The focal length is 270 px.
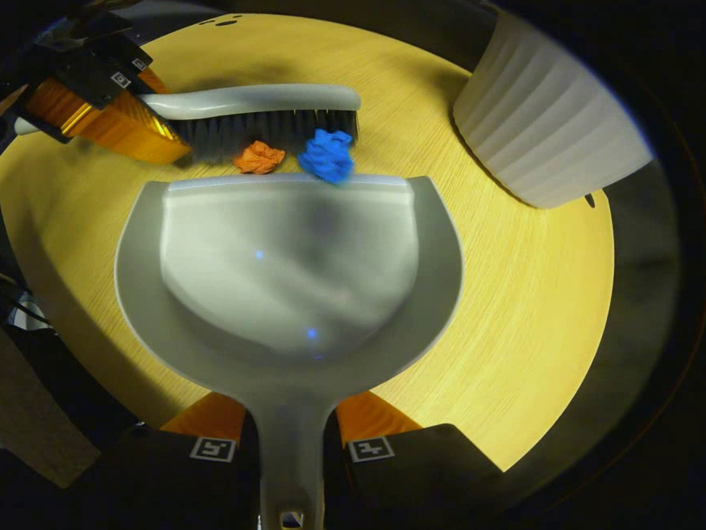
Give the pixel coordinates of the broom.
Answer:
[256, 111]

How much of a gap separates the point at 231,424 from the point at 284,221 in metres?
0.145

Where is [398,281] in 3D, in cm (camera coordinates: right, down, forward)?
(3.3, 1.3, 18.1)

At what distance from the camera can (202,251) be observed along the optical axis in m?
0.156

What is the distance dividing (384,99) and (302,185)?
0.204m

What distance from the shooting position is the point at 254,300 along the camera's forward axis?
15.9 cm

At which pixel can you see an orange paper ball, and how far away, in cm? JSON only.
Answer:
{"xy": [259, 157], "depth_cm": 16.4}

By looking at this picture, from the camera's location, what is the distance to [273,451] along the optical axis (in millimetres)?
73

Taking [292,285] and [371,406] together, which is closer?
[371,406]

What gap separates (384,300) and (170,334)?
0.142 m

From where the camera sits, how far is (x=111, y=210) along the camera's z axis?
160 mm

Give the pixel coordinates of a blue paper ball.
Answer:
(326,156)

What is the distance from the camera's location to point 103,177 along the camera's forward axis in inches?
6.40

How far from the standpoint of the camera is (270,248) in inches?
6.61

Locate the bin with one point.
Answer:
(547, 128)

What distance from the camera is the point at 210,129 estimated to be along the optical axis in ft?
0.449

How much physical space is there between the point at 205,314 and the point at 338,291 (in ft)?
0.298

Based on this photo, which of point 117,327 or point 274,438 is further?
point 117,327

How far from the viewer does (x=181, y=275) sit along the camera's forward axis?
14.9 centimetres

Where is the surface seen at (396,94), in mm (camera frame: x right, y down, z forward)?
(75, -248, 268)

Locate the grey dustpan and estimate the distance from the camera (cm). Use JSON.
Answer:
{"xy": [288, 265], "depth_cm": 16.9}

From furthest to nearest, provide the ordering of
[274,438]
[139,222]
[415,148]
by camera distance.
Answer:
[415,148] → [139,222] → [274,438]
